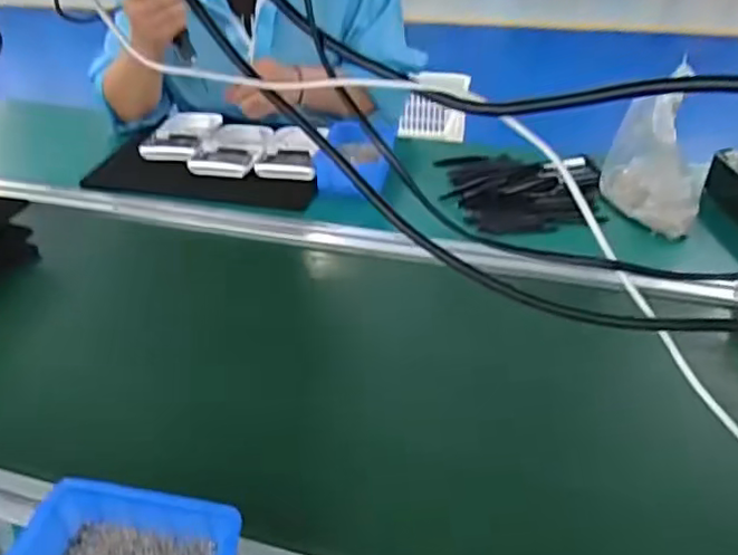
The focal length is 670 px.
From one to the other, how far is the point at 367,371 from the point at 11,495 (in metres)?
0.401

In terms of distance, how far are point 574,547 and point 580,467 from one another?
0.250 feet

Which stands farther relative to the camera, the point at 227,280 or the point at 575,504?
the point at 227,280

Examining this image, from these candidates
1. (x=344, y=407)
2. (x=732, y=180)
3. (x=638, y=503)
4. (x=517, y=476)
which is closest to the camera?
(x=638, y=503)

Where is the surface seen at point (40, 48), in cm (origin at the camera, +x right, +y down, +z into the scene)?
(-49.6, -34.5, 97.1)

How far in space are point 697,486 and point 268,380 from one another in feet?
1.513

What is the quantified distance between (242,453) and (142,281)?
0.784ft

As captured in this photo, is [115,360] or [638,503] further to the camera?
[115,360]

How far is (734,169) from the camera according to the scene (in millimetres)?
873

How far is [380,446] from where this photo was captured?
780mm

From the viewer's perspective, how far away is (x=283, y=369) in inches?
31.99

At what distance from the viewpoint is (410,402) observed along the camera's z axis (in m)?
0.772

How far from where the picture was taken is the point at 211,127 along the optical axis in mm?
1058

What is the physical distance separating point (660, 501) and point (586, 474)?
0.072 metres

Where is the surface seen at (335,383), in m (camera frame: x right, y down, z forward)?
(-0.041, 0.127, 0.799)

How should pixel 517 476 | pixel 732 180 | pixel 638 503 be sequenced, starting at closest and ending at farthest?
1. pixel 638 503
2. pixel 517 476
3. pixel 732 180

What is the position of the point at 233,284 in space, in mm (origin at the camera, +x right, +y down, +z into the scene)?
(-169, 8, 819)

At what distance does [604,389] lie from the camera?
0.647 meters

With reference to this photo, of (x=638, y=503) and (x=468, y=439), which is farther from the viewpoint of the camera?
(x=468, y=439)

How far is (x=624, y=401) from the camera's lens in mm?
633

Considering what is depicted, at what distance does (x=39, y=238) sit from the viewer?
0.809 m

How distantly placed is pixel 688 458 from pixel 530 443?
0.154m

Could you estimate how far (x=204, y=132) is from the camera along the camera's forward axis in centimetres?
104.7
